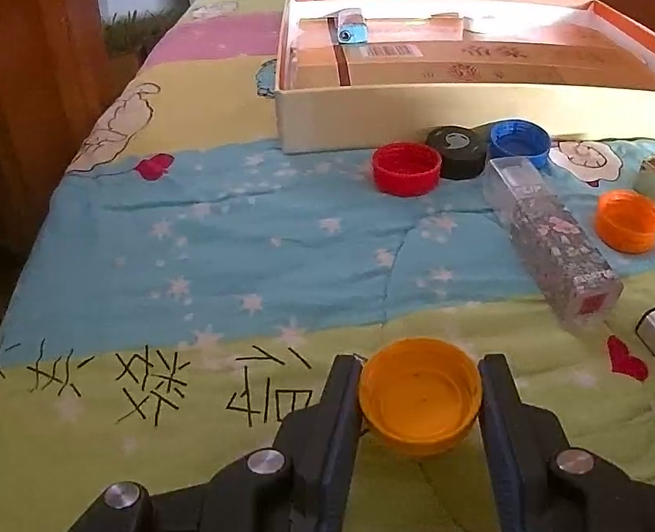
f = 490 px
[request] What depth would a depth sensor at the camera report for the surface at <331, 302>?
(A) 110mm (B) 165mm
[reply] (B) 165mm
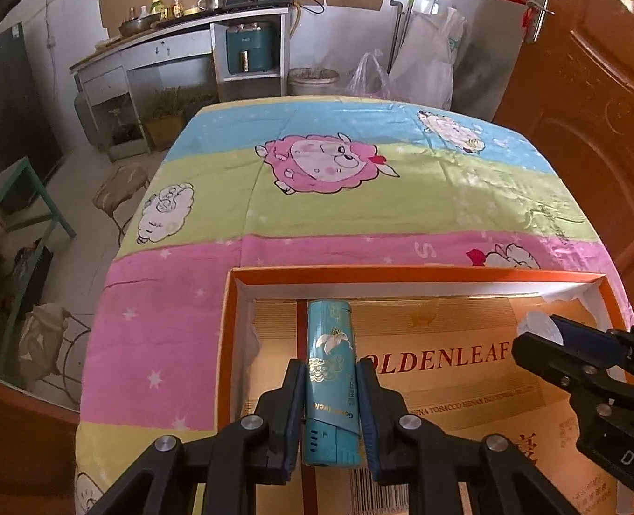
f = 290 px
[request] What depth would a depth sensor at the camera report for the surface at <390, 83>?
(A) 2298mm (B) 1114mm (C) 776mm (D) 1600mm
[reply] (B) 1114mm
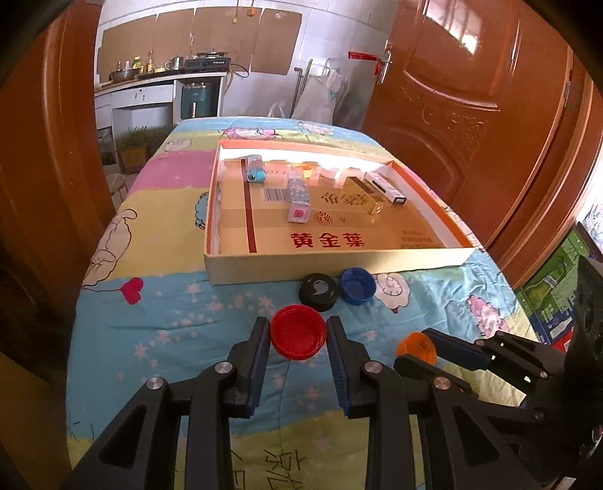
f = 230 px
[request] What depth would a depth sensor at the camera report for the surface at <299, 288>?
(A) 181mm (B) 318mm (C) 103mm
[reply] (A) 181mm
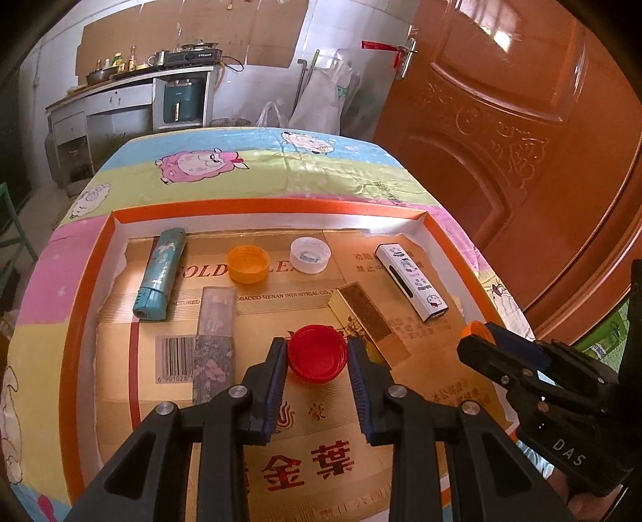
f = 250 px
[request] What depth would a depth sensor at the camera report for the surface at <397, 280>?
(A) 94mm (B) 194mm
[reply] (B) 194mm
